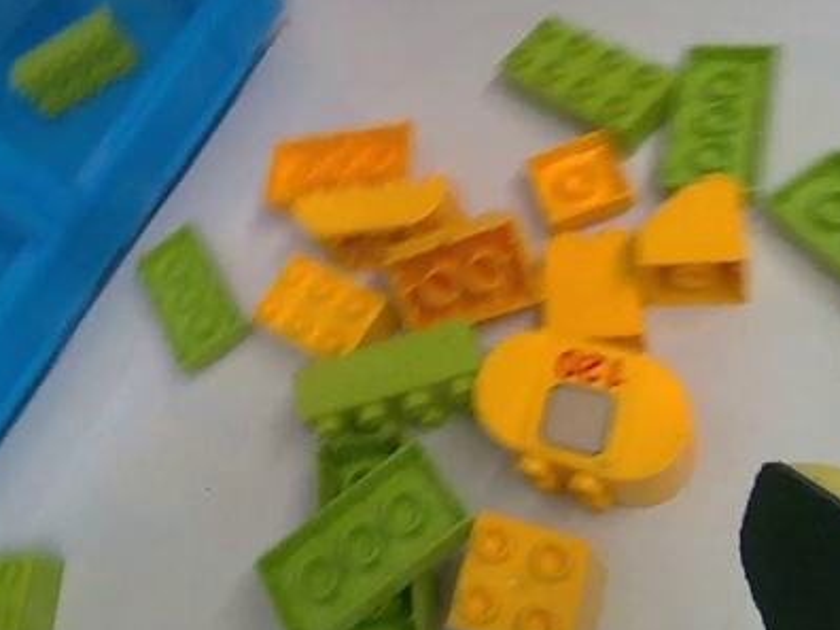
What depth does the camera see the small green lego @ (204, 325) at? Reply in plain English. 34.8 cm from the camera.
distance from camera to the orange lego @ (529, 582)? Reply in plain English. Somewhere near 22.0 cm.
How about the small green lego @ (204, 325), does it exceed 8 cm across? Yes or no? no
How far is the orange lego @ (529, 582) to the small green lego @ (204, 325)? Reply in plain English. My estimate is 17.1 cm.
